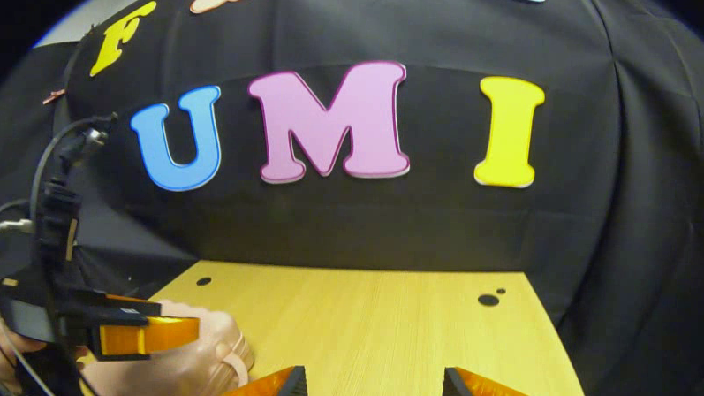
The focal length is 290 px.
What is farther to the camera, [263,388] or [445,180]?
[445,180]

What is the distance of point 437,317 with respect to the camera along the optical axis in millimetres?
560

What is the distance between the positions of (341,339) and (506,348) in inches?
13.81

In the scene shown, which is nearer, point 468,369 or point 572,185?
point 468,369

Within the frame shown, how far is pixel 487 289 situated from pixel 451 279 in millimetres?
107

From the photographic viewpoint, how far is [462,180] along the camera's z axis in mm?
626

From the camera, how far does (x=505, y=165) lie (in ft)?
1.938

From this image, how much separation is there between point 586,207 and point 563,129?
249 millimetres

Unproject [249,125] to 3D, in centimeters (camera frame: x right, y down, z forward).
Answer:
(-25.5, -21.5, 66.1)

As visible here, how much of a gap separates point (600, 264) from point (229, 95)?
114.4 cm

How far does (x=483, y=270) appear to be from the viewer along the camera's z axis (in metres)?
0.707

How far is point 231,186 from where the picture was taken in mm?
735

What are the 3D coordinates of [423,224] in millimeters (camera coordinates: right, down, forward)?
(179, 73, 690)

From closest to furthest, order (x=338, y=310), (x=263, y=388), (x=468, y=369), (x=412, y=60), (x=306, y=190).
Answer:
(x=263, y=388), (x=468, y=369), (x=412, y=60), (x=338, y=310), (x=306, y=190)

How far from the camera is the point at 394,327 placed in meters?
0.545

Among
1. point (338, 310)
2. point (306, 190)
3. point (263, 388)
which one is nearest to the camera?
point (263, 388)

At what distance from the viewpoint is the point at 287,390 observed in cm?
9.8

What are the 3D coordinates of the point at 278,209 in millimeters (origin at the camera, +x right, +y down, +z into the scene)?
(-198, 32, 748)

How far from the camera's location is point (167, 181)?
737 mm

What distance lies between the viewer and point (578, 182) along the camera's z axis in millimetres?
558

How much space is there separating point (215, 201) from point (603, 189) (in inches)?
43.18

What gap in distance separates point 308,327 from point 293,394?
52.5cm
